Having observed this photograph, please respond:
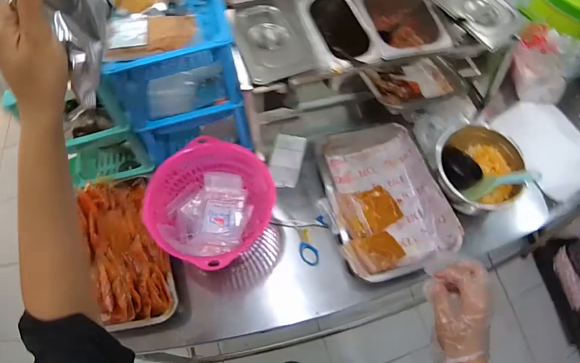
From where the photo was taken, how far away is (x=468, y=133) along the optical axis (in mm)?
681

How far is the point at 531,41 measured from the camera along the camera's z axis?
743 millimetres

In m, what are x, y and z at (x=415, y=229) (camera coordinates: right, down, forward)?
(0.238, 0.096, 0.689)

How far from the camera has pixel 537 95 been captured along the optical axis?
82.9cm

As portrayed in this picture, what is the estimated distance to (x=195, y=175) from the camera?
710 millimetres

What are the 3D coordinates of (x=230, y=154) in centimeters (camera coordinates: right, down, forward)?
(-10.3, -4.6, 64.9)

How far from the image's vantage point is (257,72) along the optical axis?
0.581m

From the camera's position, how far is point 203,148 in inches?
25.63

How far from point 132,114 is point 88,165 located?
0.843 feet

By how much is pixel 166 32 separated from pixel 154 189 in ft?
0.871

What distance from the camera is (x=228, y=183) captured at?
2.369 feet

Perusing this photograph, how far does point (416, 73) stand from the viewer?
0.810 m

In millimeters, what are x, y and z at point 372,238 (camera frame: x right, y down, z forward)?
(149, 105, 673)

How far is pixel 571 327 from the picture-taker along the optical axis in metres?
1.250
